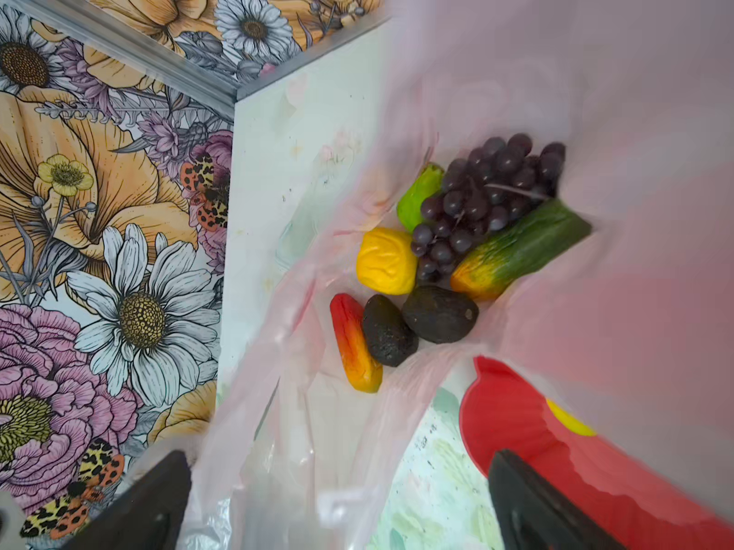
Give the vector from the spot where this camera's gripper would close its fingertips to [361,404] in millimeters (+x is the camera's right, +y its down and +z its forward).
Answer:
(0, 108, 315)

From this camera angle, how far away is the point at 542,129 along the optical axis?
0.312 m

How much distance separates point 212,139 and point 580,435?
0.761 meters

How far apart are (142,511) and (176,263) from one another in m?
0.643

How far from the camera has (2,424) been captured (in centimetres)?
40.4

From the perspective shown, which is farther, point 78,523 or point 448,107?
point 78,523

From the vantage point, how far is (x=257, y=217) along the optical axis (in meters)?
0.564

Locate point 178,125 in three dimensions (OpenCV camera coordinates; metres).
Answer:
(-0.378, -0.278, 0.598)

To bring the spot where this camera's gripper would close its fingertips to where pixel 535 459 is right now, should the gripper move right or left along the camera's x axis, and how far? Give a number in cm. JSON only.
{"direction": "right", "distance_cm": 15.9}

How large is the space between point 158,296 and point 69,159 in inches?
9.87

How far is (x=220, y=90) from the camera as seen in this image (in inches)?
25.09

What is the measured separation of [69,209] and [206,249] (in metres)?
0.234

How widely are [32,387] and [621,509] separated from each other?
0.750 metres

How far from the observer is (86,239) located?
1.582ft

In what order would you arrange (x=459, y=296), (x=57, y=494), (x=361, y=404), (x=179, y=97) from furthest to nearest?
1. (x=179, y=97)
2. (x=57, y=494)
3. (x=361, y=404)
4. (x=459, y=296)

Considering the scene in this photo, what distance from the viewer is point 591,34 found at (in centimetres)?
29.8

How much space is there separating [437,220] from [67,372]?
624mm

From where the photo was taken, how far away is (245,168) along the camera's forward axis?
0.595 metres

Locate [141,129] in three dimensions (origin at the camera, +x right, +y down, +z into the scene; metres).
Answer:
(-0.417, -0.250, 0.543)

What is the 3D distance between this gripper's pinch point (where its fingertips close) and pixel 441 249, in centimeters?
24.0

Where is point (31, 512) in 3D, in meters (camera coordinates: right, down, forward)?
(-0.543, 0.358, 0.430)

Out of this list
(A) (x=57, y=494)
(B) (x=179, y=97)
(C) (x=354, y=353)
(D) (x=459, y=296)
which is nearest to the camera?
(D) (x=459, y=296)

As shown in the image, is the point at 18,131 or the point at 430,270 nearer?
the point at 430,270

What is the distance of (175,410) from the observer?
0.610 metres

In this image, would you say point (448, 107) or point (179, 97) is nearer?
point (448, 107)

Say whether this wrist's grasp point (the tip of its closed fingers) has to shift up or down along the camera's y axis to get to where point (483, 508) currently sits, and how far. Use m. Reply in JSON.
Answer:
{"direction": "down", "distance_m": 0.168}

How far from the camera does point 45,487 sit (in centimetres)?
44.3
